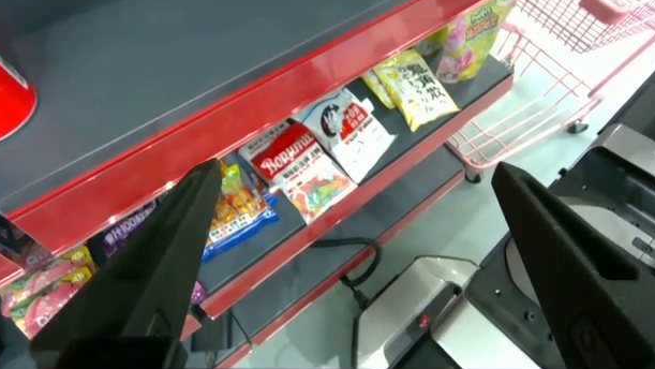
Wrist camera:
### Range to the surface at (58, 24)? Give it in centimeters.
28.7 cm or so.

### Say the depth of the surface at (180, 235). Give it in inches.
It's roughly 3.7 in from the lens.

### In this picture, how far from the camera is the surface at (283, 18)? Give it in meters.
0.298 m or so.

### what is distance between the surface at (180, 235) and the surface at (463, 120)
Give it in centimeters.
83.1 cm or so.

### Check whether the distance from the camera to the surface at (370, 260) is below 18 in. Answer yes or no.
no

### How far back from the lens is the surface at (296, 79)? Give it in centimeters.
About 28.4 cm from the camera.

